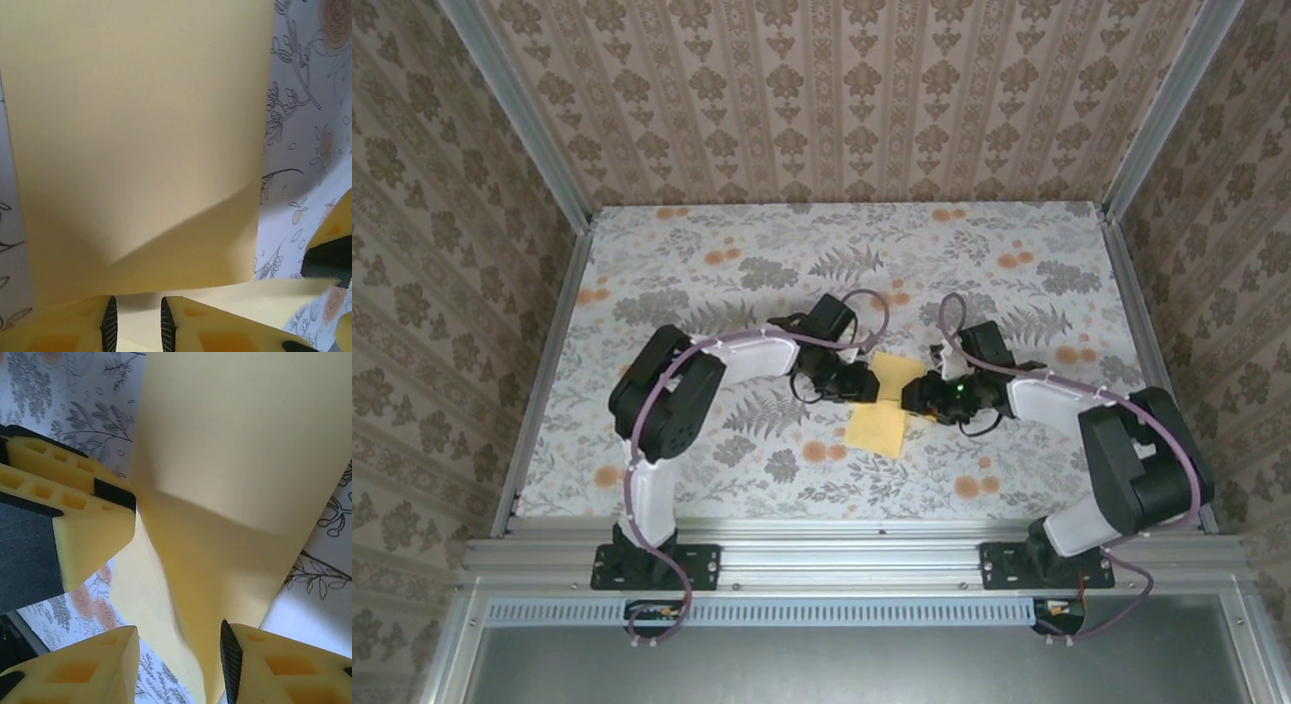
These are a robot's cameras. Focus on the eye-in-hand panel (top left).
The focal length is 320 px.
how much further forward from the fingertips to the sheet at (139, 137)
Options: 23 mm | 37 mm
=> 23 mm
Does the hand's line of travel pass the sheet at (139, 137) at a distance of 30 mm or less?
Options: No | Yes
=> No
